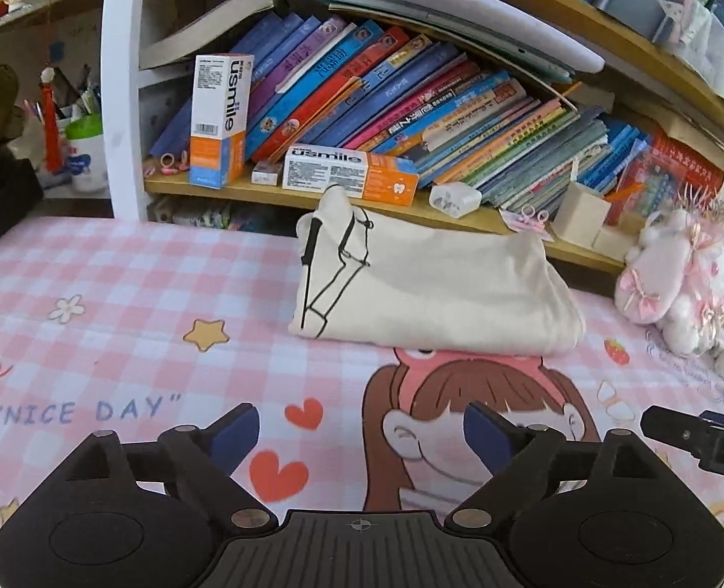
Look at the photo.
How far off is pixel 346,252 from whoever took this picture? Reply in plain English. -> Its depth is about 0.309 m.
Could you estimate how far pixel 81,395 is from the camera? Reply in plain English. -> 0.198 m from the camera.
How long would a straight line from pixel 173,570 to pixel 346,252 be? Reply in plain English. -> Close to 0.279 m.
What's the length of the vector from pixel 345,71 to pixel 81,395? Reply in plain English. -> Close to 0.396 m.
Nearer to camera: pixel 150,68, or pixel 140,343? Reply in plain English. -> That's pixel 140,343.
